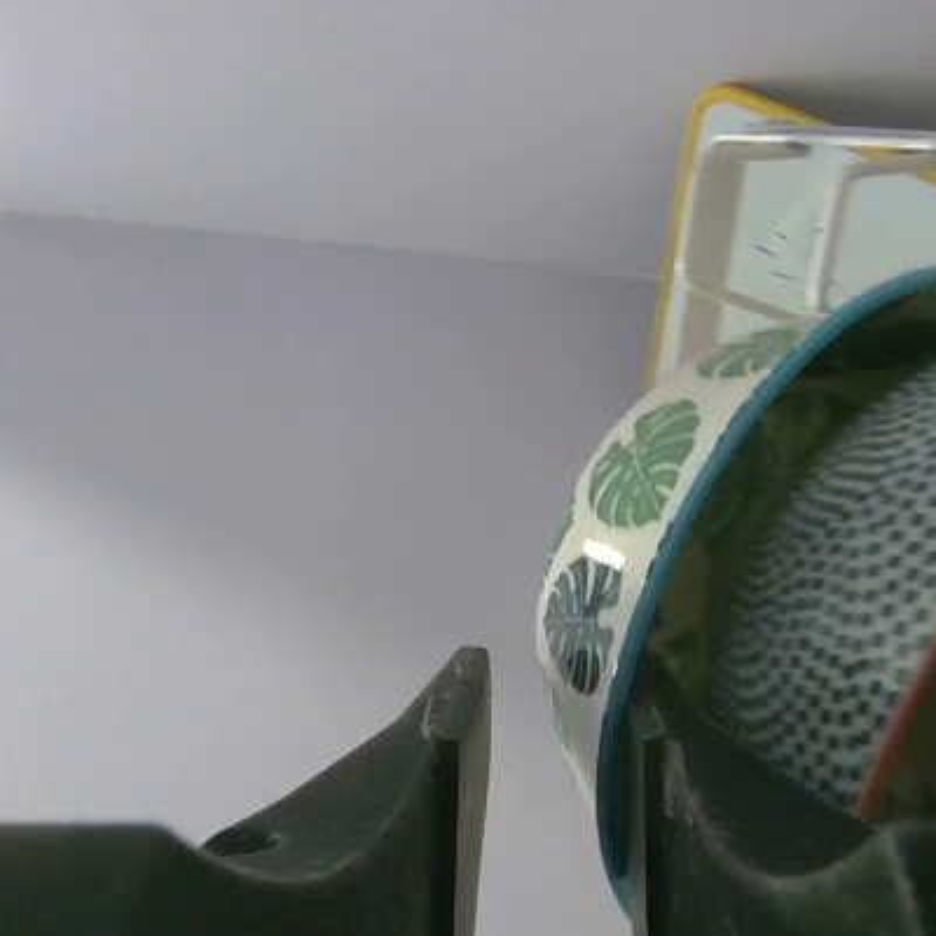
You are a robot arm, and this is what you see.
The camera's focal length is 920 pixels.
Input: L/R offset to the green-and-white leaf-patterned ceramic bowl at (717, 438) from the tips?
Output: 2.2 cm to the right
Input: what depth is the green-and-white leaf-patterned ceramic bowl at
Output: 12.1 cm
